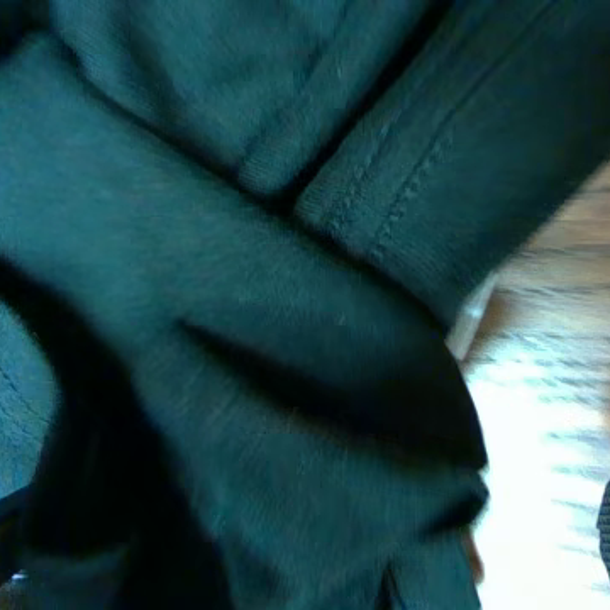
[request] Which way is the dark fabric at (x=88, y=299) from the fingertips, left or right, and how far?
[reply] left 0.045 m
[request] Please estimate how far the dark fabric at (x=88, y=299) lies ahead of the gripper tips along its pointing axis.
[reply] 0.017 m
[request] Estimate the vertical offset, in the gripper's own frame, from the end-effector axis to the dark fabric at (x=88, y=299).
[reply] up 0.031 m
